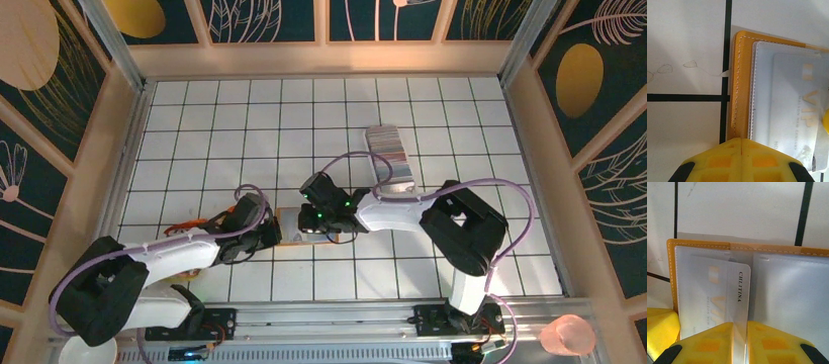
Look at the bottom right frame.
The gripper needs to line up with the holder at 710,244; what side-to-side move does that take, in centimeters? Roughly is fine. Left 2 cm.
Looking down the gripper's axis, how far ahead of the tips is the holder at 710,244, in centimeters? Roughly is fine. 4 cm.
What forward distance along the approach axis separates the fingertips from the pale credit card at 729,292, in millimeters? 17 mm.
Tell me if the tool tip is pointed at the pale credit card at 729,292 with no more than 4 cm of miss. Yes.
